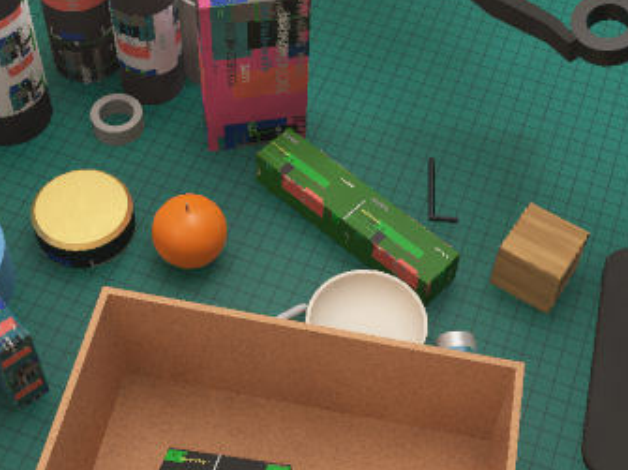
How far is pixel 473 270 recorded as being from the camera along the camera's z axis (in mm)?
959

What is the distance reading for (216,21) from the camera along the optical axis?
89.2 cm

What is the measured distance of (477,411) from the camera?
0.831 m

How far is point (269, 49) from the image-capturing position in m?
0.930

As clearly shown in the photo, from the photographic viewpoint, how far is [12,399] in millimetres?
875

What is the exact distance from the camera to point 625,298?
936mm

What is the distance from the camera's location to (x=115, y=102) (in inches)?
40.75

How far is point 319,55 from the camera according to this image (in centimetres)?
109.9

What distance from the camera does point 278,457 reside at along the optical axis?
0.853 m

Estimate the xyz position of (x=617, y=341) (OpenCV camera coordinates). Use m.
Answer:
(0.246, 0.086, 0.912)
